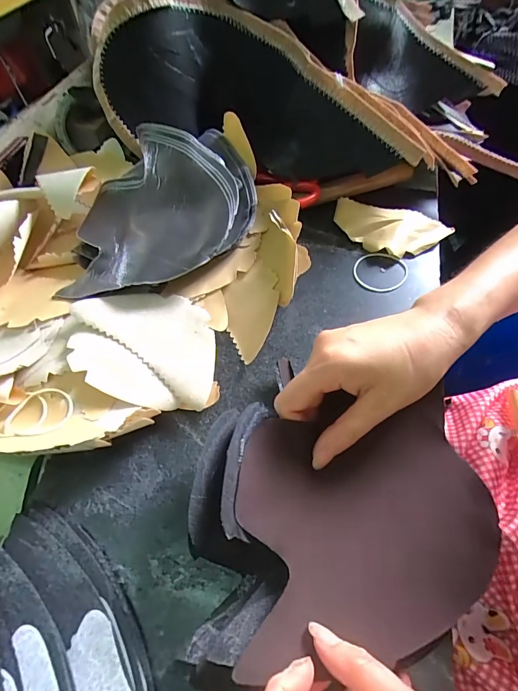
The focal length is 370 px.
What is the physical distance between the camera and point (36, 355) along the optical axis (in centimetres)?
32.2

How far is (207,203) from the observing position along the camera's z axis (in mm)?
358

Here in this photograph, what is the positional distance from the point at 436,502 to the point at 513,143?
1.048 meters

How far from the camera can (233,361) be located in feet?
1.092

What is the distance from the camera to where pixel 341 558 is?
8.84 inches

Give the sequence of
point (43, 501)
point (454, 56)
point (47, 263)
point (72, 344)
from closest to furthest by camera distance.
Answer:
point (43, 501) → point (72, 344) → point (47, 263) → point (454, 56)

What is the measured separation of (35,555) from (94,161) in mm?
397

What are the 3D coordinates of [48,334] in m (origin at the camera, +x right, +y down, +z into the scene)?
(-0.190, -0.010, 0.333)

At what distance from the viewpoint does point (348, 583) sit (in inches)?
8.56

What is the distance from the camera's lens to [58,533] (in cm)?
25.4

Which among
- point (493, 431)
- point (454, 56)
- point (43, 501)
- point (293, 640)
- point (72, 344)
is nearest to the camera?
point (293, 640)

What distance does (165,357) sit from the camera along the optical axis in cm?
31.3

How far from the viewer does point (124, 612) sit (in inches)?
9.02

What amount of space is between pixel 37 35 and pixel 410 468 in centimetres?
174.2

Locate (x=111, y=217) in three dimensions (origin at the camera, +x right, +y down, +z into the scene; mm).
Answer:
(-154, -133, 384)

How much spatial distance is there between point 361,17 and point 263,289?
1.034 feet

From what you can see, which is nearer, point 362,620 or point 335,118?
point 362,620

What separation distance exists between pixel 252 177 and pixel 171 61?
16.7 centimetres

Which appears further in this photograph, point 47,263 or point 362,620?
point 47,263

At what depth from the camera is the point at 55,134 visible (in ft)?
1.617

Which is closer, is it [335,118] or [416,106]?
[335,118]

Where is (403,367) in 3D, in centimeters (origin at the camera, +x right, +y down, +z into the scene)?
(9.1, 1.4, 23.2)

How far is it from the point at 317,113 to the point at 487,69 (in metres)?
0.255
